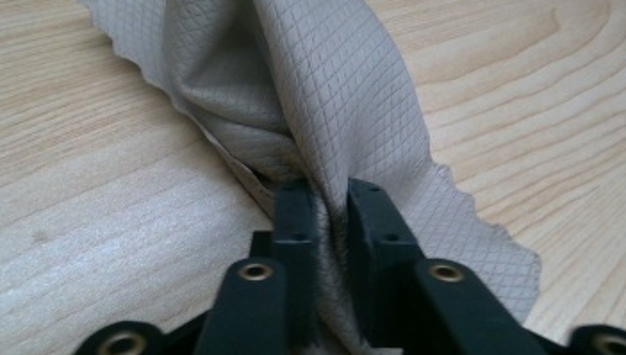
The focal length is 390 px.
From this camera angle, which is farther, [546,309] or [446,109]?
[446,109]

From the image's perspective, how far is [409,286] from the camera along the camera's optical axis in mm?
70

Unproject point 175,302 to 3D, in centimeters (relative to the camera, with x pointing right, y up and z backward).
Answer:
(-3.5, -3.2, -9.5)

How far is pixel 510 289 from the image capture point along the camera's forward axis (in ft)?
0.326

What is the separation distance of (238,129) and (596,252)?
131mm

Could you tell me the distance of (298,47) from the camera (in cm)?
8.2

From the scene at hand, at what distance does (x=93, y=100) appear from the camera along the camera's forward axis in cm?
11.8

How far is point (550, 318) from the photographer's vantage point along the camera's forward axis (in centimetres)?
11.9

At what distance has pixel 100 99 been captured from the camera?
0.119 meters

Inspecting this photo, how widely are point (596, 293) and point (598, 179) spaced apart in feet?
0.161

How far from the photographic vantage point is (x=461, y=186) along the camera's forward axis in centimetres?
13.8

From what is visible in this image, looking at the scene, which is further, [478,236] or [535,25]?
[535,25]

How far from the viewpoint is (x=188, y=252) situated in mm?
103

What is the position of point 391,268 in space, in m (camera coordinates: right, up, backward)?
(0.015, -0.017, -0.073)

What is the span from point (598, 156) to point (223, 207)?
15.2cm

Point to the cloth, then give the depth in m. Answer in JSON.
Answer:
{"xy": [313, 82], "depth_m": 0.083}

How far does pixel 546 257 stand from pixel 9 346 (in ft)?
0.510

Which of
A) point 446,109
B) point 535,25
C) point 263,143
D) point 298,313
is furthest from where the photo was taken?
point 535,25
